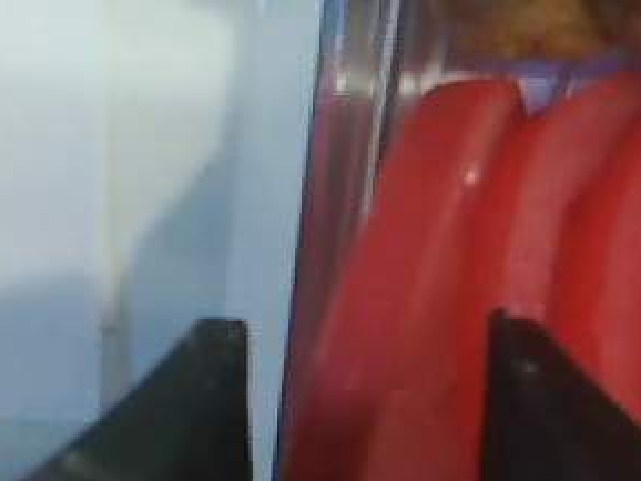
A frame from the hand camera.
- real distance the point at (45, 349) to the point at (411, 424): 8.0 cm
- the point at (384, 338) camera range: 11.6 cm
- the point at (411, 424) camera depth: 11.9 cm
- the point at (309, 282) depth beyond the point at (353, 353): 5.1 cm
- lens-to-point at (309, 67) distance: 16.9 cm
- the point at (5, 98) z-depth: 16.6 cm
- Distance (the point at (309, 67), the point at (5, 98)): 4.6 cm
